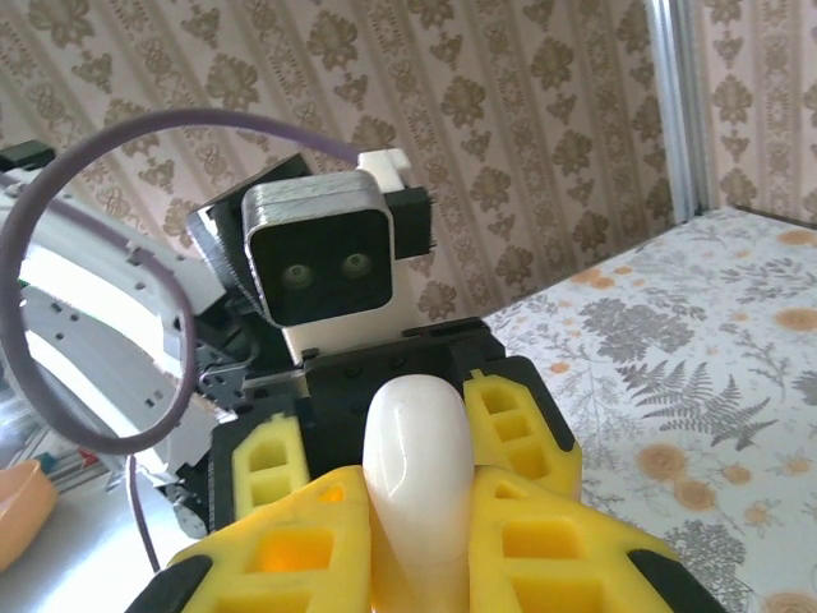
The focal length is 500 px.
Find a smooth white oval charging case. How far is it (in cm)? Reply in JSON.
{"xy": [414, 466], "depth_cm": 8.2}
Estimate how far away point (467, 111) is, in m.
0.720
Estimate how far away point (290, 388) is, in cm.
17.4
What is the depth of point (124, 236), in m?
0.313
